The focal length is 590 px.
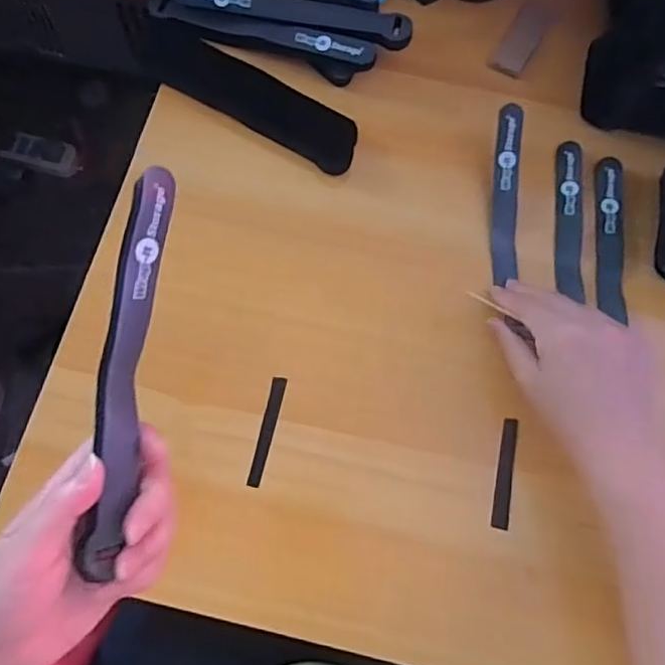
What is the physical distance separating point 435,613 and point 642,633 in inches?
5.18

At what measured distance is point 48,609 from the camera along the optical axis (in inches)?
11.61

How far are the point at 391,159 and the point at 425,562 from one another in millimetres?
306

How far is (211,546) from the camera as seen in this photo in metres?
0.427

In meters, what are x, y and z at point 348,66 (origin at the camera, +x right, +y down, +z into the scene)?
(0.013, -0.221, 0.467)

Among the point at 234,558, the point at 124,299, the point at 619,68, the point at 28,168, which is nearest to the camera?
the point at 124,299

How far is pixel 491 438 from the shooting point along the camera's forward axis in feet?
1.477

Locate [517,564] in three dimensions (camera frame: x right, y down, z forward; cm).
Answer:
(12.8, 15.9, 43.8)

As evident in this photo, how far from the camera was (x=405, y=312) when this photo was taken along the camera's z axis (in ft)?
1.570

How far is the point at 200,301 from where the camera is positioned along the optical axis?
18.78 inches

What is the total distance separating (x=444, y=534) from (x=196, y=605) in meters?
0.180

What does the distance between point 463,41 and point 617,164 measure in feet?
0.572

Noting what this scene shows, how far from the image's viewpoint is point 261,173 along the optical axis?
0.468 meters

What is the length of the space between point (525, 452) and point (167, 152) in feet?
1.161

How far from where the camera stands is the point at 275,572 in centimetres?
43.9

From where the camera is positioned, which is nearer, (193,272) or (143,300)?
(143,300)

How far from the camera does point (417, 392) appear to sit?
474mm

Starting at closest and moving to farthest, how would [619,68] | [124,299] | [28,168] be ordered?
1. [124,299]
2. [619,68]
3. [28,168]

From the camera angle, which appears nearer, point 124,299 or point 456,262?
point 124,299

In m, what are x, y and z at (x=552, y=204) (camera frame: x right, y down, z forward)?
(0.177, -0.105, 0.471)

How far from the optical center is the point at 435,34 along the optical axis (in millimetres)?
513

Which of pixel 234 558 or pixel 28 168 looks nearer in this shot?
pixel 234 558

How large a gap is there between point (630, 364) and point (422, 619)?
0.745 feet
